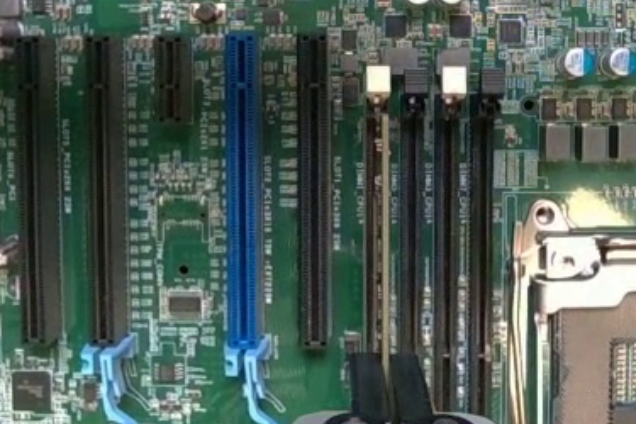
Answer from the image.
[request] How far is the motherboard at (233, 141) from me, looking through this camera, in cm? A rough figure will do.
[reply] 19 centimetres from the camera.
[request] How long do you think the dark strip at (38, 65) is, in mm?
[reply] My estimate is 90 millimetres.
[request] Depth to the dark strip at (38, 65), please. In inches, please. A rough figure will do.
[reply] Close to 8 inches.
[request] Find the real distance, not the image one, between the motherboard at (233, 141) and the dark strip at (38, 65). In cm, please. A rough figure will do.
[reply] approx 6 centimetres
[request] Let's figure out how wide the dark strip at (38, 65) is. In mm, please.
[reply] The dark strip at (38, 65): about 12 millimetres.
